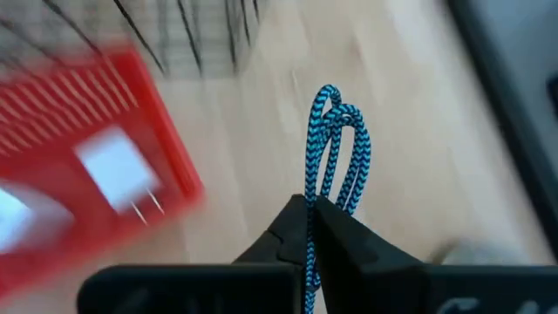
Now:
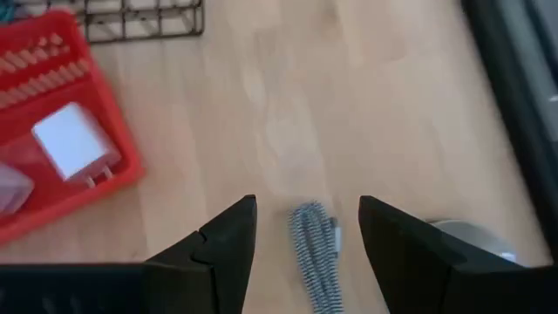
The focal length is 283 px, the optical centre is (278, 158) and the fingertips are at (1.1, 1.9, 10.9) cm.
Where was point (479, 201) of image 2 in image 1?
[491, 219]
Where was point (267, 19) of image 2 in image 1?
[298, 53]
